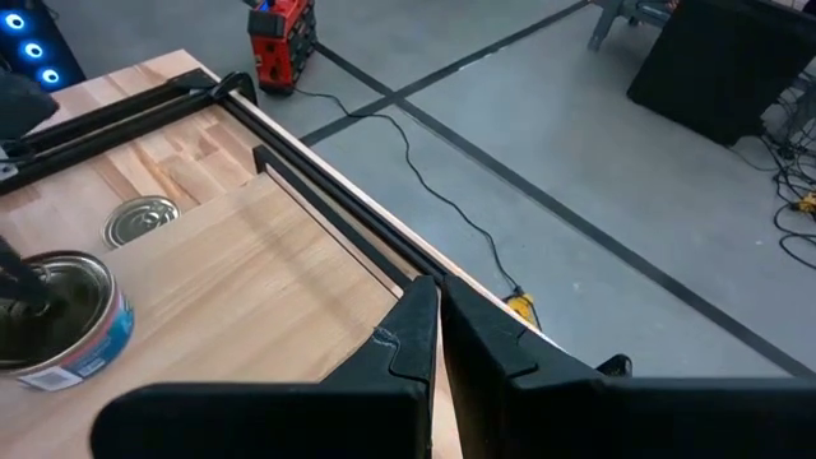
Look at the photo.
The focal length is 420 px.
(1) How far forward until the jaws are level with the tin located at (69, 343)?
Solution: 11.4 cm forward.
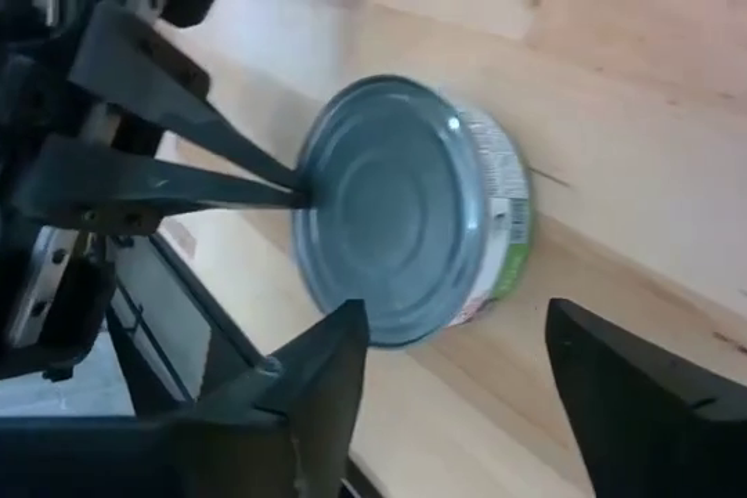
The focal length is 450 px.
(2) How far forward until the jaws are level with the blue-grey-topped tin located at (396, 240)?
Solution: 3.7 cm forward.
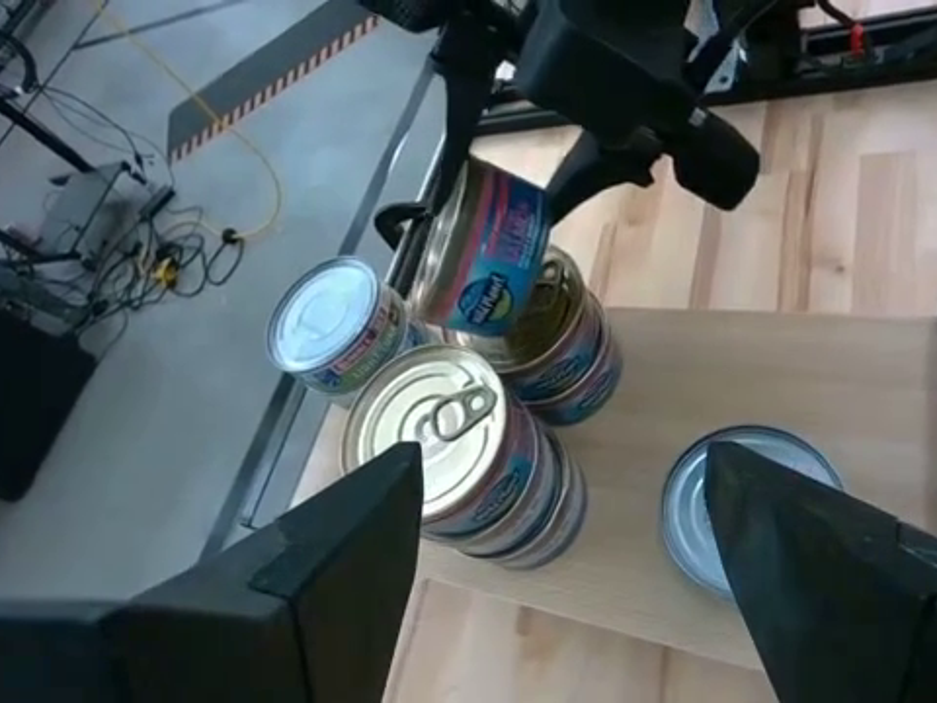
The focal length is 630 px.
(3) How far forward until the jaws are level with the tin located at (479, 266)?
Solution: 18.4 cm forward.
